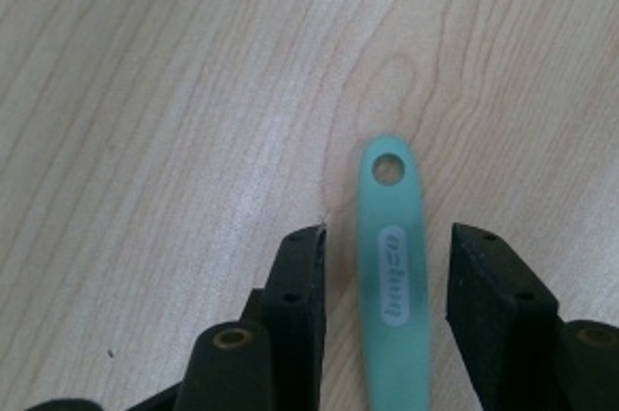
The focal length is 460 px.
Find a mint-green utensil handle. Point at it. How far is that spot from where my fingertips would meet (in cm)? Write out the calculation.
Where the fingertips would meet: pixel (381, 267), depth ≈ 11.4 cm
Mint-green utensil handle: pixel (395, 312), depth ≈ 11.5 cm
Ahead = object depth − fingertip depth = 11.5 − 11.4 = 0.1 cm
Right of the fingertips ≈ 0.4 cm
Down from the fingertips ≈ 1.1 cm
Total distance = √(ahead² + right² + down²) = √(0.1² + 0.4² + 1.1²) = 1.2 cm
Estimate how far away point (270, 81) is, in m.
0.118
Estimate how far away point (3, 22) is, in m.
0.117
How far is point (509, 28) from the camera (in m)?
0.117
